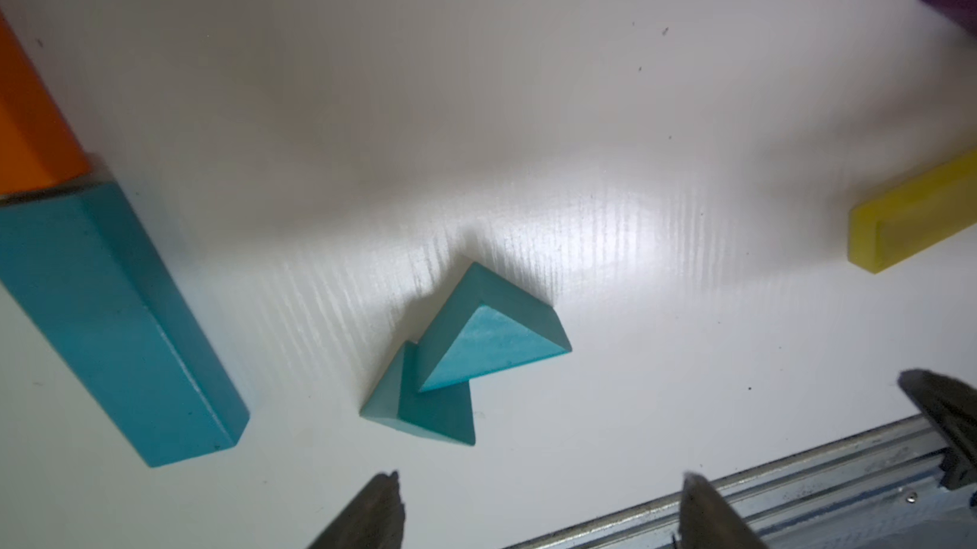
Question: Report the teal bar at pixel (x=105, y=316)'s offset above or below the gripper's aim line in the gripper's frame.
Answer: You'd move 24 mm up.

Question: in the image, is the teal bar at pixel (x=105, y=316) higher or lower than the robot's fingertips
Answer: The teal bar at pixel (x=105, y=316) is higher in the image.

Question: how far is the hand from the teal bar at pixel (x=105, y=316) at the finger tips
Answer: I'd put it at 135 mm.

